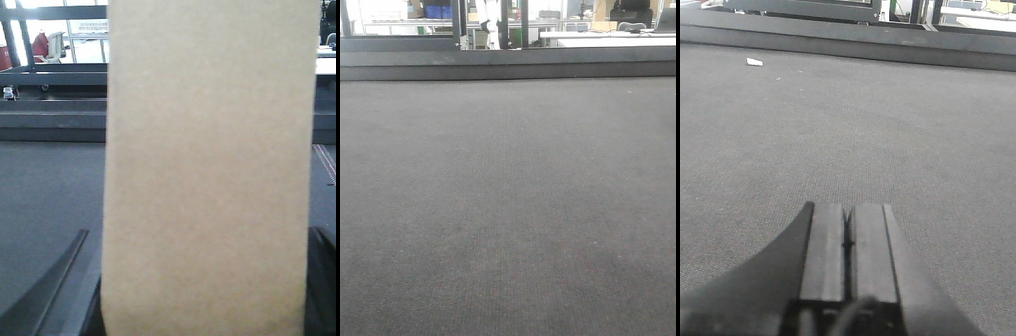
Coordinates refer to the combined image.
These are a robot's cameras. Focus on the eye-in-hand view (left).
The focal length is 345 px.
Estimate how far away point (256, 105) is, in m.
0.079
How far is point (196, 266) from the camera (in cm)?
8.1
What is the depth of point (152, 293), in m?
0.081
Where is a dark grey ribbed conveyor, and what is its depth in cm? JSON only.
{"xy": [29, 196], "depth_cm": 66.9}
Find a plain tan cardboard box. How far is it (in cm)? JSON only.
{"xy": [211, 160], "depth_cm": 7.9}
